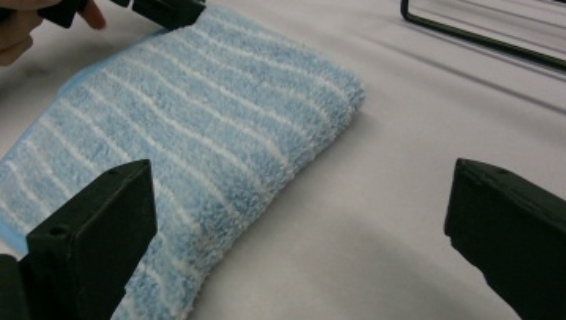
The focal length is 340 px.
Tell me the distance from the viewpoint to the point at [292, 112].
16.2cm
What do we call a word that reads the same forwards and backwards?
A word that reads the same both ways is called a palindrome.
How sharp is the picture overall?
Slightly soft and grainy
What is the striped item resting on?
The striped cloth is resting on a pale, flat surface.
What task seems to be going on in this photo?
Someone seems to be handling or folding a cloth with grippers.
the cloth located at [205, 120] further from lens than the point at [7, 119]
No
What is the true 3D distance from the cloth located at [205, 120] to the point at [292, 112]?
4.3cm
